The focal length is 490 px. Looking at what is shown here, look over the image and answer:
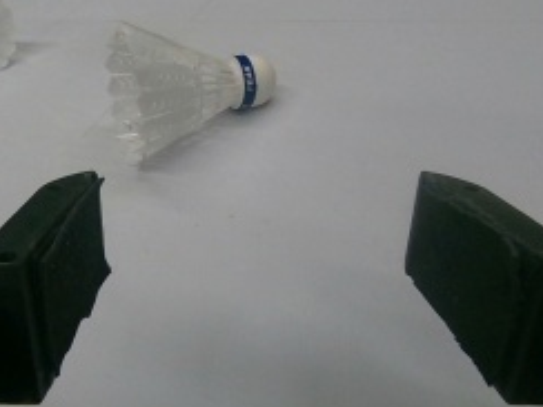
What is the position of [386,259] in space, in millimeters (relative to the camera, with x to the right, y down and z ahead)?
(38, 19, 169)

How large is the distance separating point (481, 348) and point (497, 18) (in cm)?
26.0

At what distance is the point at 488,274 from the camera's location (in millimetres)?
80

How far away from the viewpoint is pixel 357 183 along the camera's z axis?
19.8cm

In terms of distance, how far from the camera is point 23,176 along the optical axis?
0.221 m

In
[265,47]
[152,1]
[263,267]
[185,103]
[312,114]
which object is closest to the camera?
[263,267]

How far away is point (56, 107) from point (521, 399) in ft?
0.859

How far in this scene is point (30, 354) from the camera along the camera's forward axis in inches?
2.59

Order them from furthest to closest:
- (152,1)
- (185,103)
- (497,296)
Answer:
(152,1)
(185,103)
(497,296)

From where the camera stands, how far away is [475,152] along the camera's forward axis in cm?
20.5

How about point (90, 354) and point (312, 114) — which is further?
point (312, 114)

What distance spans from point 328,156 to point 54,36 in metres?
0.250

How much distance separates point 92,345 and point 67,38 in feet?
0.869

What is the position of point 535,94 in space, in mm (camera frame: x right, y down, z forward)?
(118, -50, 231)

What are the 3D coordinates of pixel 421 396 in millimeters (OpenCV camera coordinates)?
(39, 52, 135)

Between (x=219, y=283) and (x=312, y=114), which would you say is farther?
(x=312, y=114)

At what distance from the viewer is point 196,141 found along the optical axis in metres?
0.228

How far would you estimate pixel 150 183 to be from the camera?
20.9 centimetres

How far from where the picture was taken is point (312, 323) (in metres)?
0.153

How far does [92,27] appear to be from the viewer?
345 mm

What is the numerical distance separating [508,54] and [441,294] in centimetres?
21.1

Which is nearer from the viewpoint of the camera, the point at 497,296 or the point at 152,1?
the point at 497,296

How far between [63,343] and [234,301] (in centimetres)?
9.0
